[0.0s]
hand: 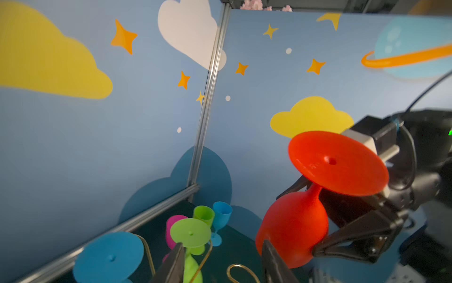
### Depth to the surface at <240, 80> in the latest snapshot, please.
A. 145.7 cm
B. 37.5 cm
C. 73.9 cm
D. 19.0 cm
C

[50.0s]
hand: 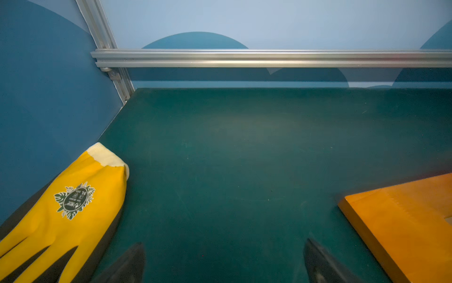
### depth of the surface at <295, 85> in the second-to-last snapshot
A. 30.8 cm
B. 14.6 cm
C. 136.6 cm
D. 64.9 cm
D

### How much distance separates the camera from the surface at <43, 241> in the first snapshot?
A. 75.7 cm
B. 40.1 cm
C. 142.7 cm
B

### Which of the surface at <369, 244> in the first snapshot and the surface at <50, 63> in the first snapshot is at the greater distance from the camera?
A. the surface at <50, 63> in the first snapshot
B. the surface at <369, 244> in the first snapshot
A

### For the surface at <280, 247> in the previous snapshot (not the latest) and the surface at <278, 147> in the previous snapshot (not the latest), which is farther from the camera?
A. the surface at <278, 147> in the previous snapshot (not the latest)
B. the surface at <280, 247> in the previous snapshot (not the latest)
A

